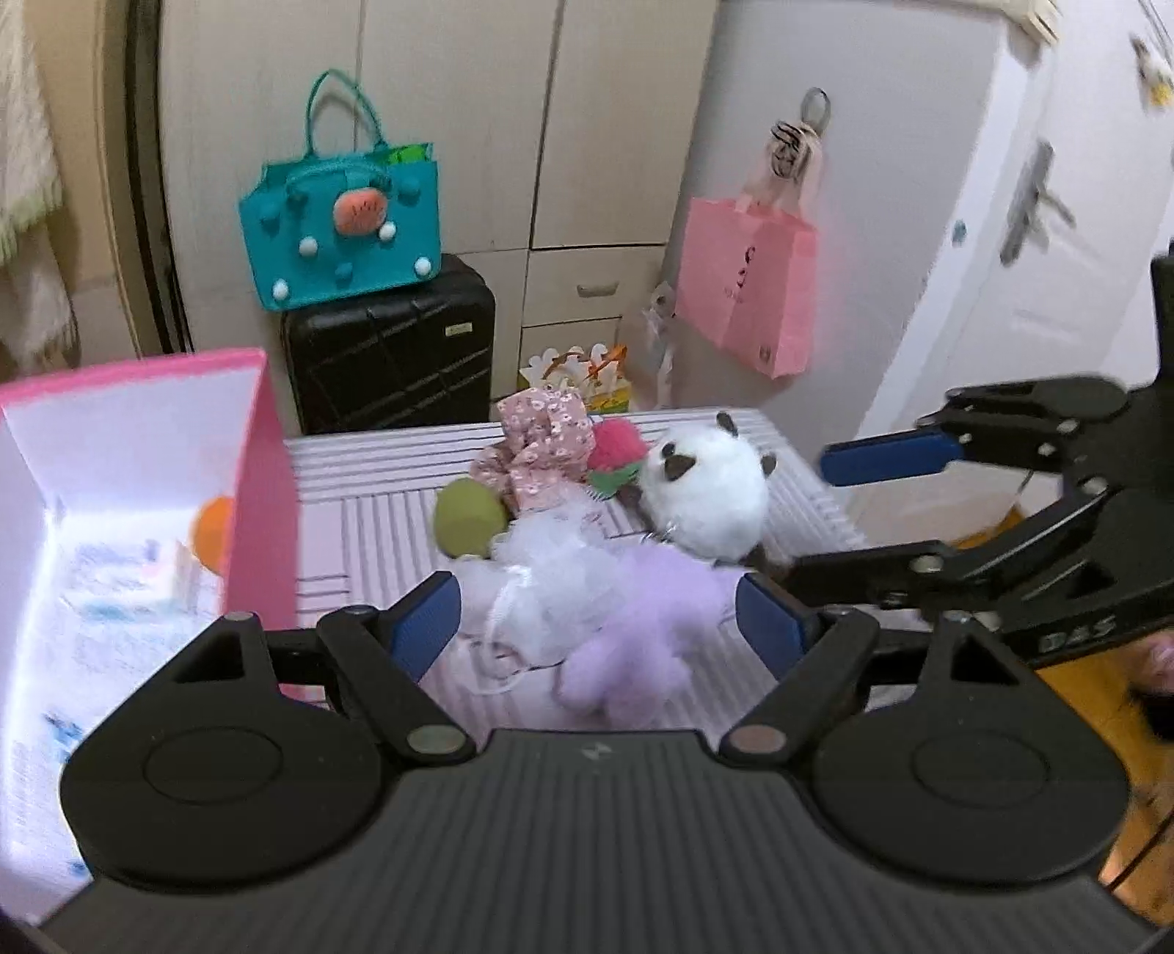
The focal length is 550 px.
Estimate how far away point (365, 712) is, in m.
0.063
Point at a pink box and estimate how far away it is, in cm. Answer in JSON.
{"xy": [132, 465], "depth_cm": 23.5}
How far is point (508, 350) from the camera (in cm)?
118.4
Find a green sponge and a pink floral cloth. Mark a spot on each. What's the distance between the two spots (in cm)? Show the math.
Green sponge: pixel (470, 514), depth ≈ 27.8 cm
Pink floral cloth: pixel (548, 445), depth ≈ 26.1 cm
Difference in the image plane ≈ 5.5 cm
Depth difference = 27.8 - 26.1 = 1.7 cm
Straight-line distance = √(difference in the image plane² + depth difference²) = √(5.5² + 1.7²) = 5.8 cm
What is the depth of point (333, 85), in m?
0.652
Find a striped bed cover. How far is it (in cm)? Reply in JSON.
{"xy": [365, 488], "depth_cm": 31.9}
